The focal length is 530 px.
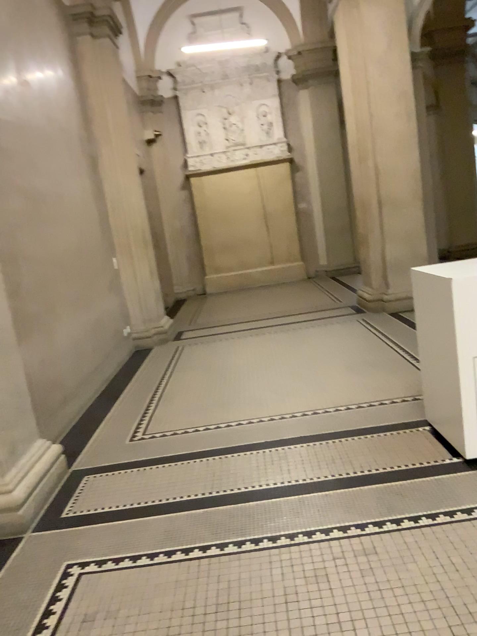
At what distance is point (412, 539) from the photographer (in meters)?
2.24

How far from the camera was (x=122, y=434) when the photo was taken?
13.0 feet

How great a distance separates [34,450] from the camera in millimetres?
3180

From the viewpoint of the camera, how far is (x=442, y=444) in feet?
9.90

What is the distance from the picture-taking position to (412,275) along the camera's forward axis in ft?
9.95

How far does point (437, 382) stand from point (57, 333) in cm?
300

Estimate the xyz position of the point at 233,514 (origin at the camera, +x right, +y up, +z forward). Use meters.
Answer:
(-0.03, -0.98, 2.64)

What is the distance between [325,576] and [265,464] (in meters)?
1.09

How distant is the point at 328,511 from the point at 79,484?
5.11 ft

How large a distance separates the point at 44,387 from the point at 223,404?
1.38 m

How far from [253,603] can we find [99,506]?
1219mm

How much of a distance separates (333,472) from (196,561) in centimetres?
100

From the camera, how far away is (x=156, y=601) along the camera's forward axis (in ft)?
6.97

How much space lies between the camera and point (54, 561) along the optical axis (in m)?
2.49

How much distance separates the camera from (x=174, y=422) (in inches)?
160

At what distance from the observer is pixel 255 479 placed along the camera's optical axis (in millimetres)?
2988

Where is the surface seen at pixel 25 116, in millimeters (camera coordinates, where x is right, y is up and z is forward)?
(-1736, 1613, 4312)

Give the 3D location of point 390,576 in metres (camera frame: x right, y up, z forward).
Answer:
(0.58, -1.00, 2.06)
